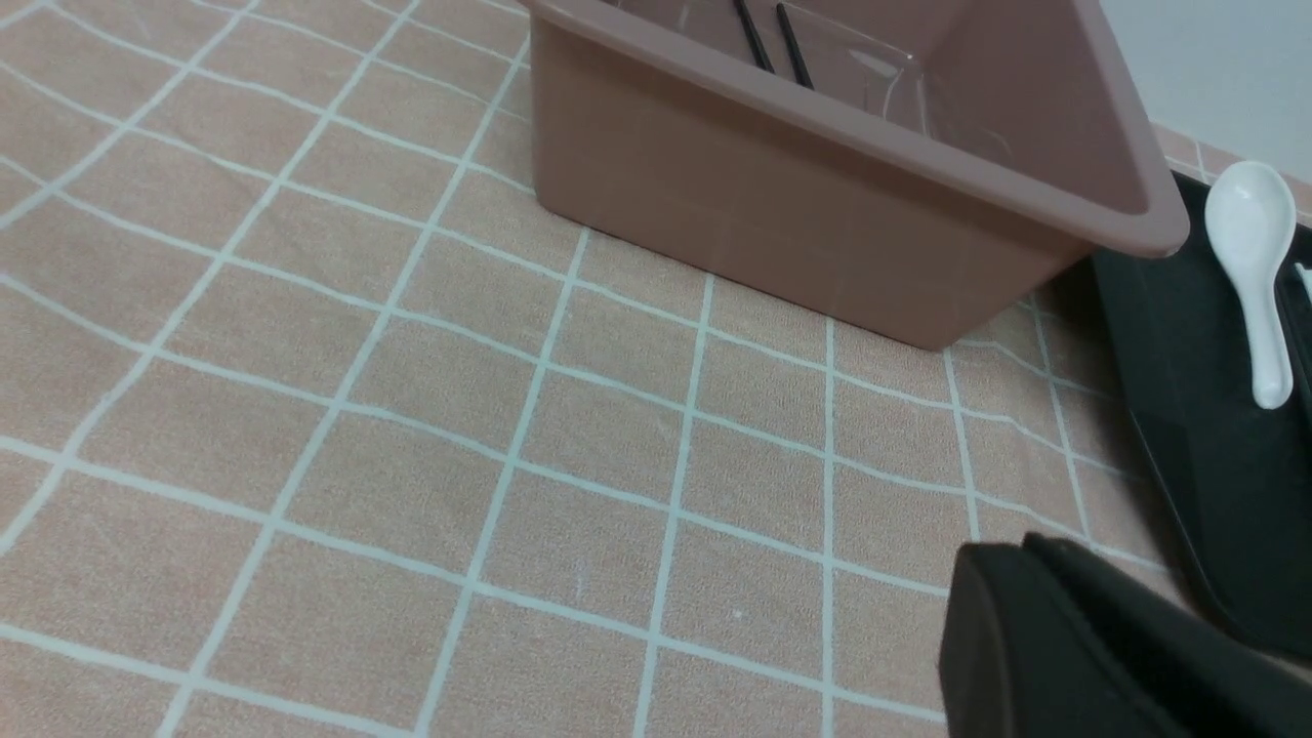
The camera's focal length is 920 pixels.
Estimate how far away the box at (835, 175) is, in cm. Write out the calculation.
Actual size ≈ 20.9 cm
Opposite edges: (533, 175), (1171, 175)
Size in pixels = 1171 − 533 = 638 px
Distance = focal length × actual size / size in pixels = 920 × 20.9 / 638 = 30.1 cm
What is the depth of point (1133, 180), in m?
0.301
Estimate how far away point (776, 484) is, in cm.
27.4
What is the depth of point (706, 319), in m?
0.313
